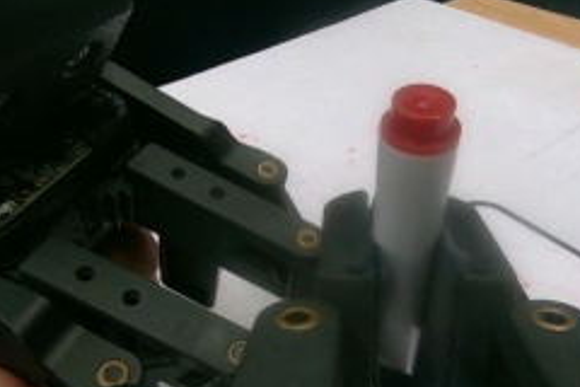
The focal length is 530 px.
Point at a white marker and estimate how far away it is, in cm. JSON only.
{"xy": [419, 143], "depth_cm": 7.3}
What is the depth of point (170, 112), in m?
0.131
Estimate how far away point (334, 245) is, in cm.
8.5
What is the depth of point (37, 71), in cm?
9.7
